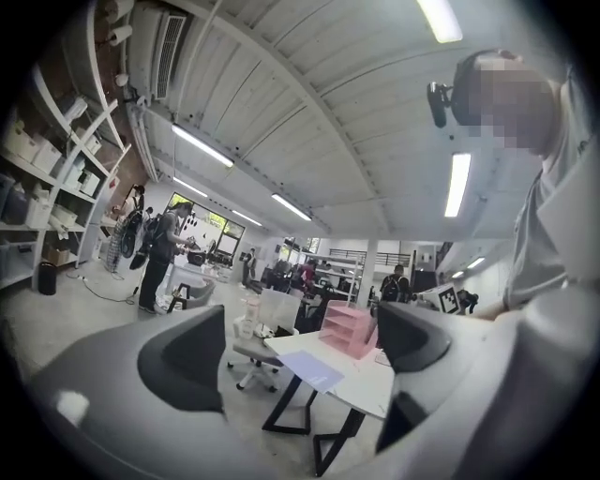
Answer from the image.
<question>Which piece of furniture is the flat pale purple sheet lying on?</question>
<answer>table</answer>
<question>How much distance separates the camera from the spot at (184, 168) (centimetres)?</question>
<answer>Estimated at 303 cm.</answer>
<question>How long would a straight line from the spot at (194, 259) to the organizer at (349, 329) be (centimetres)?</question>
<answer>Looks like 213 cm.</answer>
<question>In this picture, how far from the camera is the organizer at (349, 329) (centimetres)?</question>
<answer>I'd say 76 cm.</answer>
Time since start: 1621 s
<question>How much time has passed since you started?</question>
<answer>1621 seconds have passed since the start.</answer>
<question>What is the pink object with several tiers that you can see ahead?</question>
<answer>a desk organizer</answer>
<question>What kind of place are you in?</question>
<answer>a workshop or lab</answer>
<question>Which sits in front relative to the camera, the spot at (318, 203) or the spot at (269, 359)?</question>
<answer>The spot at (269, 359).</answer>
